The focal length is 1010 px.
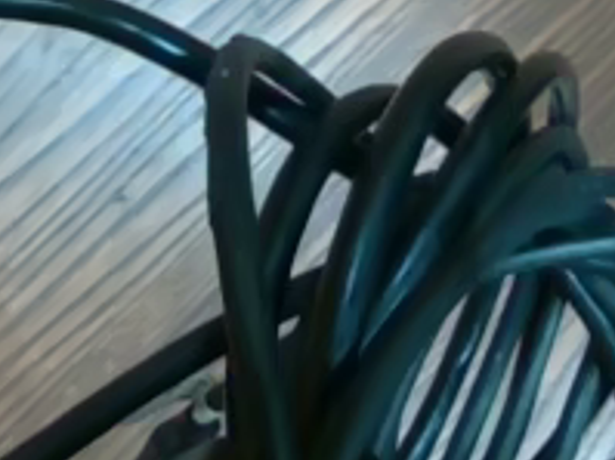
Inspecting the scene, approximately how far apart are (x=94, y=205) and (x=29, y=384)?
5.6cm

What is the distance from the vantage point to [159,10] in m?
0.31

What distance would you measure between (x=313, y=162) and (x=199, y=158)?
7.83 inches

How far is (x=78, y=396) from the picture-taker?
30.3 cm

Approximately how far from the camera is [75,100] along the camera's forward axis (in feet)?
0.99

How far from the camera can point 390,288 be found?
101mm

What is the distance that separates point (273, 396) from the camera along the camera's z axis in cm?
8.9

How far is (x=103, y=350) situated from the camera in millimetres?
304

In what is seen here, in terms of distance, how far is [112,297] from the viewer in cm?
30.4

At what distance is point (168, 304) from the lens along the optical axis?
1.006ft

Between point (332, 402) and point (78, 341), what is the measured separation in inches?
8.72

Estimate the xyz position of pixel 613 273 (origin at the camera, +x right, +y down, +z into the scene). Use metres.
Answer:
(0.041, 0.006, 0.135)

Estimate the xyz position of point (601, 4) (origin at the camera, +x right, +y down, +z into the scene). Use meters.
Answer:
(0.097, -0.075, 0.326)

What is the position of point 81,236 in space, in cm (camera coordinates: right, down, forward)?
(-6.8, 0.1, 30.3)

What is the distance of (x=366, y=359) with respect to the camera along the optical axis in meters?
0.10
